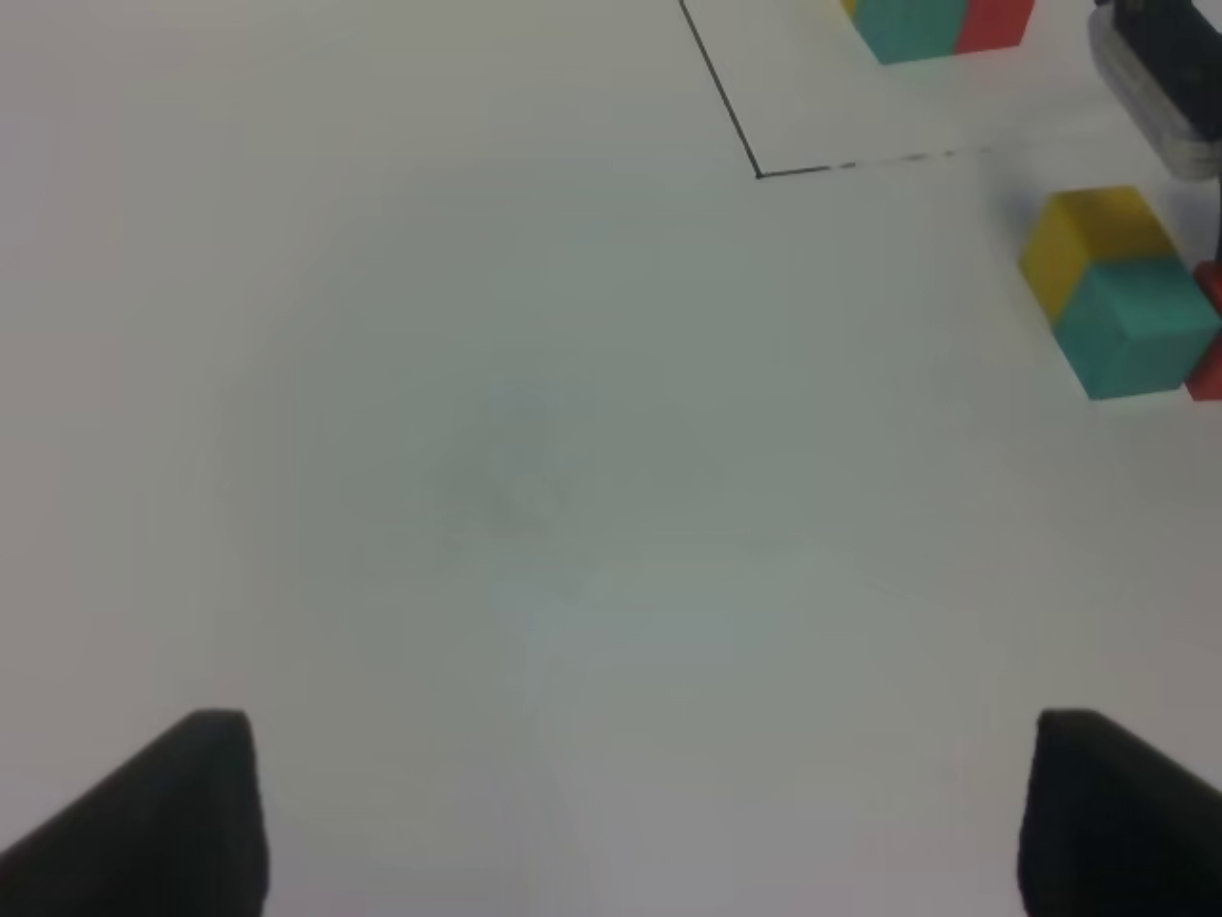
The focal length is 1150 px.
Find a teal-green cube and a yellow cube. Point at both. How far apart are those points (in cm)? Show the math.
Teal-green cube: at (1138, 323), depth ≈ 43.9 cm
Yellow cube: at (1096, 224), depth ≈ 46.9 cm
Offset in the image plane ≈ 4.4 cm
Depth offset = 46.9 - 43.9 = 3.0 cm
Straight-line distance = √(offset in the image plane² + depth offset²) = √(4.4² + 3.0²) = 5.3 cm
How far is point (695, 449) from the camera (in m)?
0.446
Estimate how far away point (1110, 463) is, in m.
0.450
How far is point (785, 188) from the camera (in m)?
0.535
